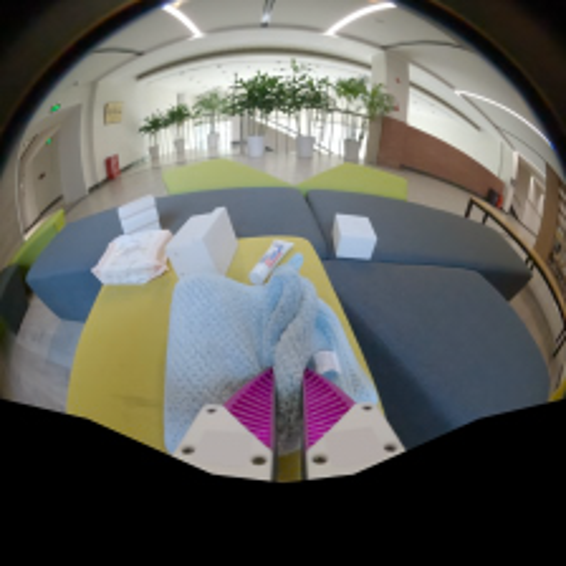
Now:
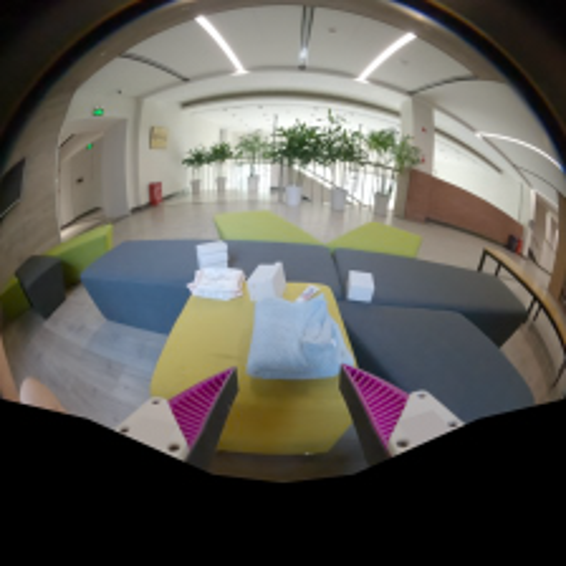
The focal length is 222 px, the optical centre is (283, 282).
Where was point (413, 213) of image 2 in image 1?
[386, 159]
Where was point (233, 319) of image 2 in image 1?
[150, 319]
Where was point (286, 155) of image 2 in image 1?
[246, 106]
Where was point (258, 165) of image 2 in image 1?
[218, 122]
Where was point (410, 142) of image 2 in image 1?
[383, 90]
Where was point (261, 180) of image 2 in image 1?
[222, 137]
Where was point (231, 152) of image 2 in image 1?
[188, 113]
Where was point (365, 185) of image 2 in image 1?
[333, 135]
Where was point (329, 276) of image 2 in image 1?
[306, 225]
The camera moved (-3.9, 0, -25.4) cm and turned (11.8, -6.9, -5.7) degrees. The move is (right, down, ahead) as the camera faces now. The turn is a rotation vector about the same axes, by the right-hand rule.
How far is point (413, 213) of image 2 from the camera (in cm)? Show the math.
Match in image 1: (386, 159)
Lens distortion: too large to triangulate
Depth ≈ 415.5 cm
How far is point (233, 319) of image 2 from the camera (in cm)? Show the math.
Match in image 1: (150, 319)
Lens distortion: too large to triangulate
Depth ≈ 52.5 cm
